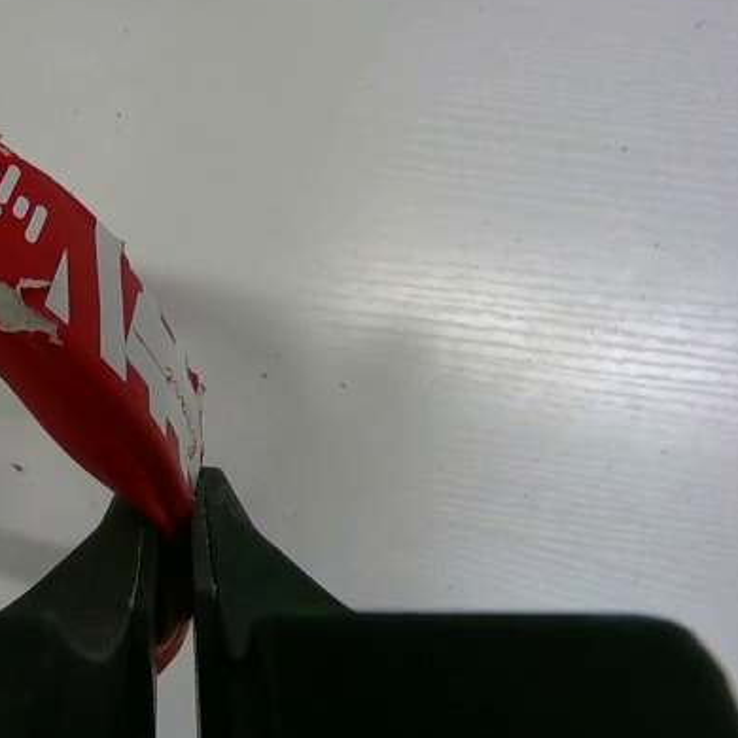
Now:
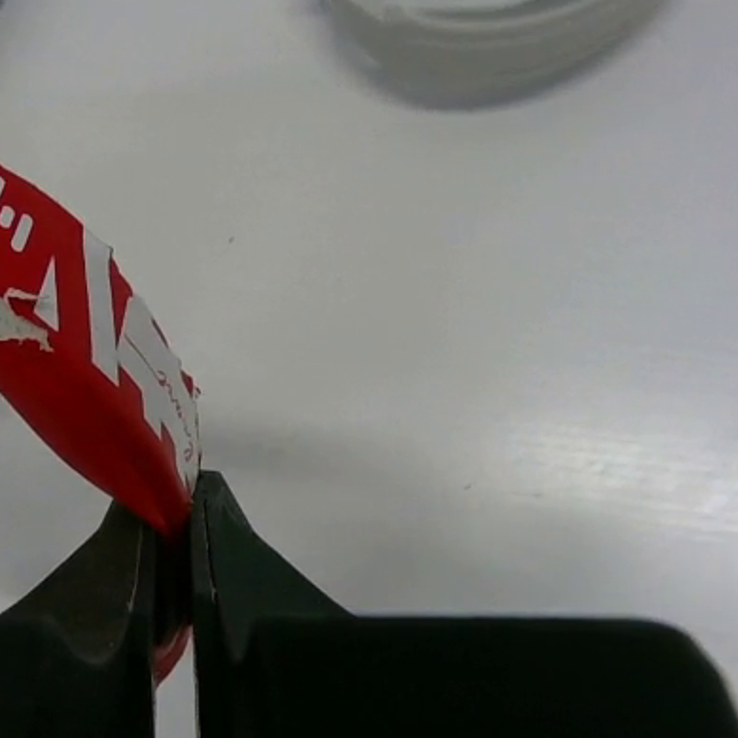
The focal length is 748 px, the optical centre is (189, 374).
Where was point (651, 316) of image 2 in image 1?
[481, 172]
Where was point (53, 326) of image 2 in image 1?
moved
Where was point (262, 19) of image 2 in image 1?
out of view
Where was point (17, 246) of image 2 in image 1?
moved
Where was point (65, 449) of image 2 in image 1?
on the gripper
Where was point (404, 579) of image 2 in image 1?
hidden
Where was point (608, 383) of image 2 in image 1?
[427, 252]
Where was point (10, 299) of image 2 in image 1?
moved
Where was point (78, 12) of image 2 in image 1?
out of view
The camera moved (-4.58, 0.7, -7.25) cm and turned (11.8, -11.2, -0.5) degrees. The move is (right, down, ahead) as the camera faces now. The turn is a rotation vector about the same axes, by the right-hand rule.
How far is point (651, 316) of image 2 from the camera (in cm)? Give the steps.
Match in image 1: (481, 172)
Lens distortion: small
Corrected for the turn = (481, 172) rotated by (-11.8, 11.2, 0.5) degrees = (653, 322)
Parallax in y = 322 − 316 = 6 px, too small to triangulate
Estimated depth ≈ 32.8 cm
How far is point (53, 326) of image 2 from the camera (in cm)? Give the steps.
Match in image 1: it moved, so can't triangulate
Estimated depth ≈ 9.1 cm
